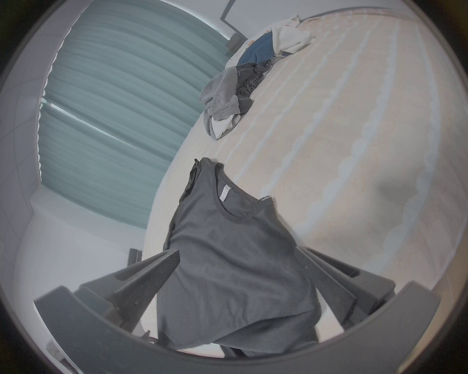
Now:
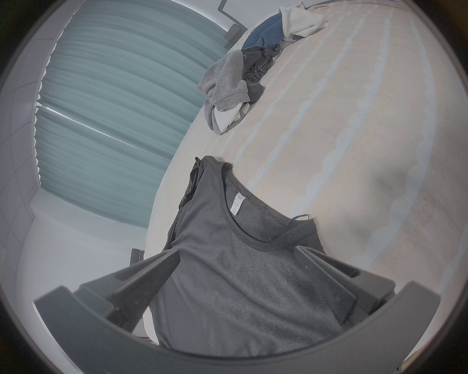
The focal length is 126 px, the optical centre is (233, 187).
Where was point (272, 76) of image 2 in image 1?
[260, 91]
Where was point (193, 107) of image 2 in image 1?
[193, 112]
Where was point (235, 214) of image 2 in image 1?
[223, 200]
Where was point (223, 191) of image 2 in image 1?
[216, 185]
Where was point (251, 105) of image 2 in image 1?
[241, 116]
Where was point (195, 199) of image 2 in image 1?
[193, 193]
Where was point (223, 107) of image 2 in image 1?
[218, 118]
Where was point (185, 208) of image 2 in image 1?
[184, 202]
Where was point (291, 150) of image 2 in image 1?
[263, 153]
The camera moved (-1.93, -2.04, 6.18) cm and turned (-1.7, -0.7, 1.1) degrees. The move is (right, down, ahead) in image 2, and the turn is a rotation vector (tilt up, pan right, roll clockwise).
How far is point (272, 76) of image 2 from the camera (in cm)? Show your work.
Match in image 1: (260, 91)
Lens distortion: too large to triangulate
Depth ≈ 24.7 cm
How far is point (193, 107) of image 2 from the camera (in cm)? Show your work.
Match in image 1: (193, 112)
Lens distortion: too large to triangulate
Depth ≈ 124.8 cm
